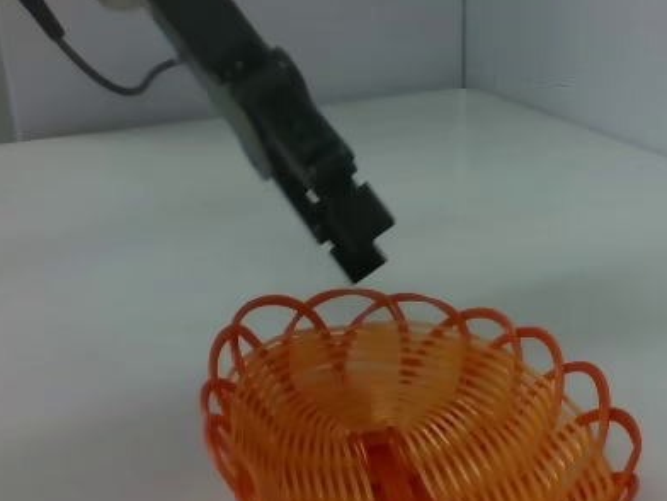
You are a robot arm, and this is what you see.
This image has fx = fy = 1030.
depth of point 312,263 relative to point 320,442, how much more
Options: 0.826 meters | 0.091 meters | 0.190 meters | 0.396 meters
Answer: 0.190 meters
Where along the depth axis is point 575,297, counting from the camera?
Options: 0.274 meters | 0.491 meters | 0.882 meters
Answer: 0.491 meters
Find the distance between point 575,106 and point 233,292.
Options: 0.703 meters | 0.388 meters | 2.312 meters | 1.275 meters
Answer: 0.388 meters
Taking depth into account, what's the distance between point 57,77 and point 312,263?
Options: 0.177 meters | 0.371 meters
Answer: 0.371 meters
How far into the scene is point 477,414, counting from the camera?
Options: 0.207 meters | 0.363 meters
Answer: 0.363 meters
